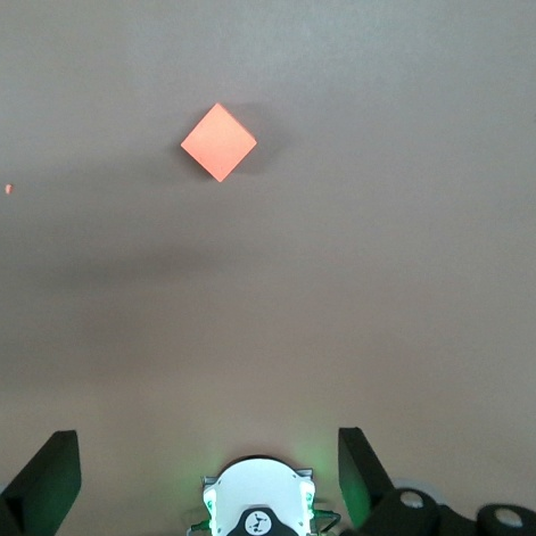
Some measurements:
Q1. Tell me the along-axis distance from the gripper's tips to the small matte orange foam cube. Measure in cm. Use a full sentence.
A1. Moving straight along its axis, the tool tip reaches the level of the small matte orange foam cube after 33.3 cm.

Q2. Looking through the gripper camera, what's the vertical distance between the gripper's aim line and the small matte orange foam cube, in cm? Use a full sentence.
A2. Looking through the wrist camera, the vertical separation between the gripper's forward line and the small matte orange foam cube is 16.6 cm up.

